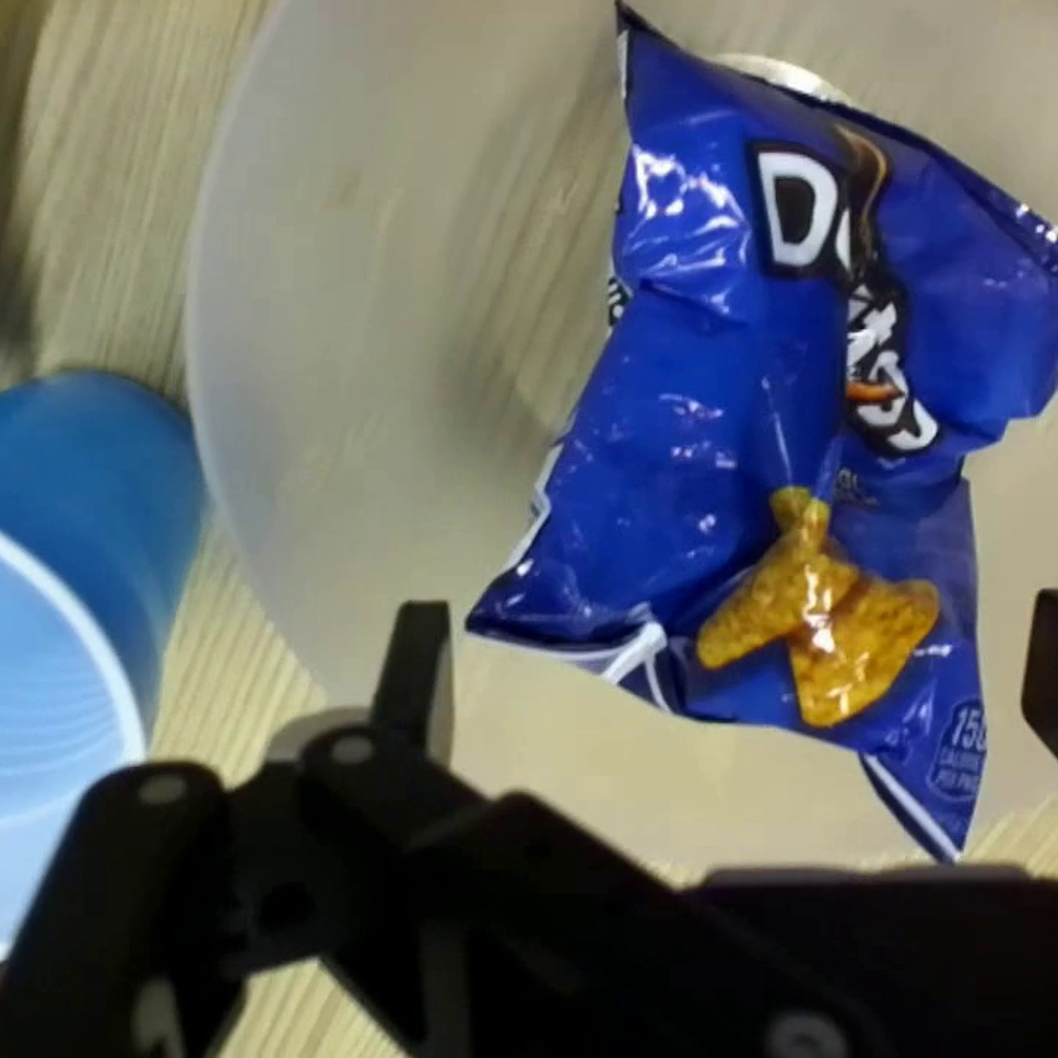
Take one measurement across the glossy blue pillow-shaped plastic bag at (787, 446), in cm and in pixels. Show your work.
Physical size ≈ 11.0 cm
Opposite edges: (719, 720), (871, 117)
Apparent size = sqrt((871 - 719)^2 + (720 - 117)^2) = 622 px
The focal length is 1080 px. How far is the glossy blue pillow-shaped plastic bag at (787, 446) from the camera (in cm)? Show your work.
Distance from the camera = focal length * physical size / apparent size = 1080 * 11.0 / 622 = 19.1 cm
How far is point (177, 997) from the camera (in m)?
0.09
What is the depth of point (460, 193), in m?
0.25
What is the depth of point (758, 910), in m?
0.09
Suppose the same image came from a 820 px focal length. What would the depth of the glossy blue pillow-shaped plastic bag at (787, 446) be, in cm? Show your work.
Distance from the camera = focal length * physical size / apparent size = 820 * 11.0 / 622 = 14.5 cm
